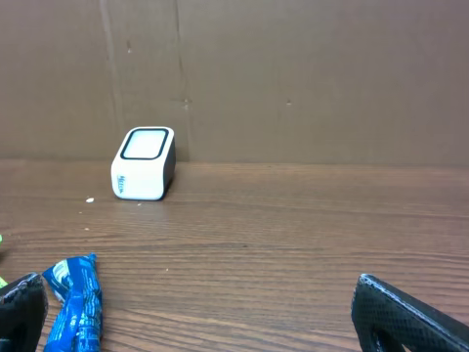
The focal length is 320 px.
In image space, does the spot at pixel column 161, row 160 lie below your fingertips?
Nope.

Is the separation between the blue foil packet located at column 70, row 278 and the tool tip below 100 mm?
Nope.

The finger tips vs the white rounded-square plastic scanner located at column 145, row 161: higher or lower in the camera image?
Lower.

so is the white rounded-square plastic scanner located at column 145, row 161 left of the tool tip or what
Yep.

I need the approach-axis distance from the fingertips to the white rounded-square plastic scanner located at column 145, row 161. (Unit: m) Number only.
0.408

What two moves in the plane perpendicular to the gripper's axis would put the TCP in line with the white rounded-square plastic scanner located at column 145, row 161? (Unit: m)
left 0.089 / down 0.125

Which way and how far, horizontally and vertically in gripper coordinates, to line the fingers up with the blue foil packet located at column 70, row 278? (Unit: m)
left 0.123 / down 0.146

